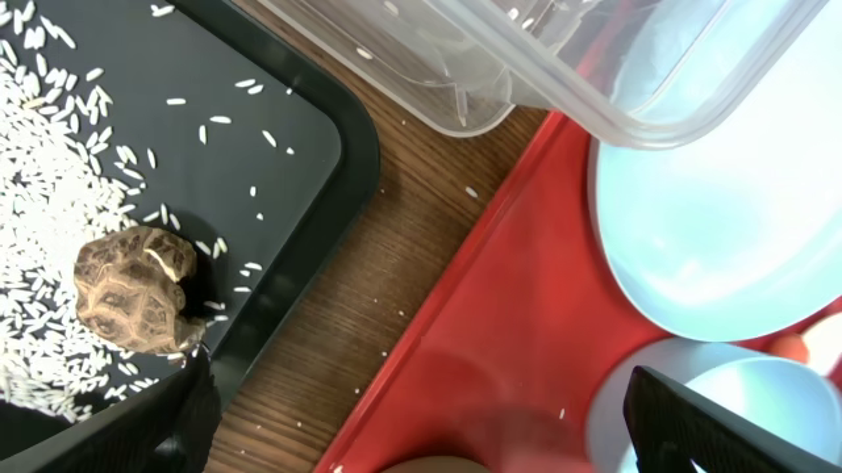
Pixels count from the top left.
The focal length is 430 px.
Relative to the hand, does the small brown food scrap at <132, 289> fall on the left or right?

left

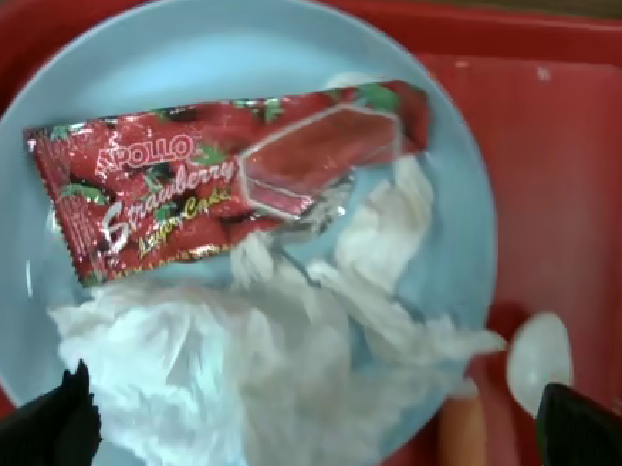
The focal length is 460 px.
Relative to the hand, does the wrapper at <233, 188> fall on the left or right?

left

